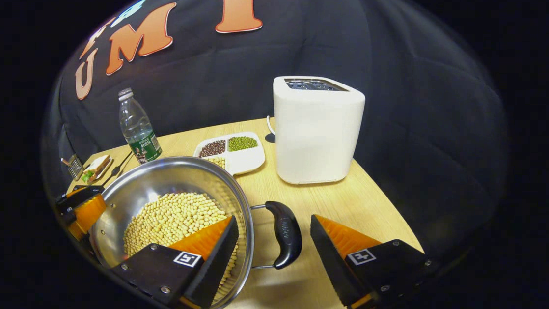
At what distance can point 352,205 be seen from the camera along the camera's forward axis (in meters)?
0.212

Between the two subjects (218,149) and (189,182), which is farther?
(218,149)

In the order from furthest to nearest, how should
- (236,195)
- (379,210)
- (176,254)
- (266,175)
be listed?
1. (266,175)
2. (379,210)
3. (236,195)
4. (176,254)

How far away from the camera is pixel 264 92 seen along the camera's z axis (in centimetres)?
56.6

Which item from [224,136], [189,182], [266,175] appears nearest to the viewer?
[189,182]

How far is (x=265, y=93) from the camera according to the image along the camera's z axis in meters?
0.570

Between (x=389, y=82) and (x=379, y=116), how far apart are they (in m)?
0.175

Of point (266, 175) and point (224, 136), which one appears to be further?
point (224, 136)

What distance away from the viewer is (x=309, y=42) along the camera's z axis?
0.455 metres

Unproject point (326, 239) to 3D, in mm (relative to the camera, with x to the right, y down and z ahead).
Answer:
(40, 74, 100)

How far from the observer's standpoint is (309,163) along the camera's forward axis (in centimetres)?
22.5

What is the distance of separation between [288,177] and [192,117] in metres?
0.508

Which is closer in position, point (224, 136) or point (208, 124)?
point (224, 136)

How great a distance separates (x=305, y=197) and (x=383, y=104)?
566mm

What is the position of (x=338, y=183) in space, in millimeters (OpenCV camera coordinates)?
(112, 58, 255)

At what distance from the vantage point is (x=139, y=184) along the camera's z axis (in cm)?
21.1

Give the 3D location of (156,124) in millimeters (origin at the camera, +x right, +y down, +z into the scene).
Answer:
(-496, -141, 514)

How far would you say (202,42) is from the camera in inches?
14.73

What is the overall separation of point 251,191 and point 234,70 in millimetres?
485

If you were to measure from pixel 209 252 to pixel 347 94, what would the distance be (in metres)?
0.231

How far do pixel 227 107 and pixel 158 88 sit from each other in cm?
30.6

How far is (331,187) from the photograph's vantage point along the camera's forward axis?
0.249m

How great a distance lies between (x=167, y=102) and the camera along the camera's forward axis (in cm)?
47.8
